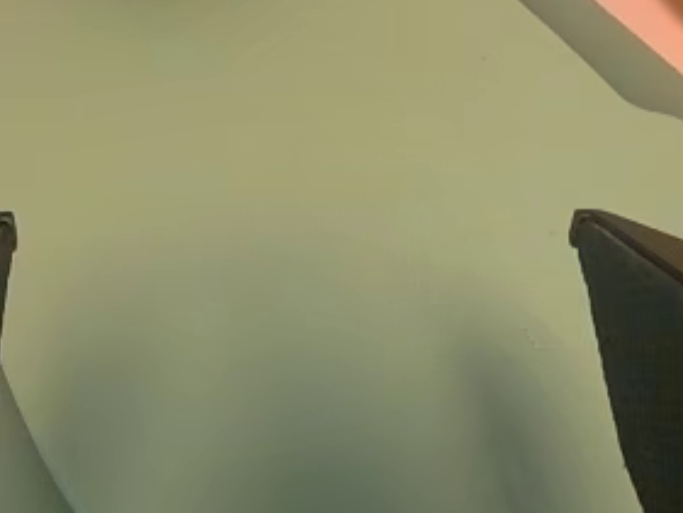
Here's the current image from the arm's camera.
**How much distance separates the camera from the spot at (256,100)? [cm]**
26

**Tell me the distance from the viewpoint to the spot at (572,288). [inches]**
9

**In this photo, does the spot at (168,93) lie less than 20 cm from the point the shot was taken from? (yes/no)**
No.

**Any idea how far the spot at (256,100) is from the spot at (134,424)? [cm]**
11

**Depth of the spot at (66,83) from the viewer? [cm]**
26

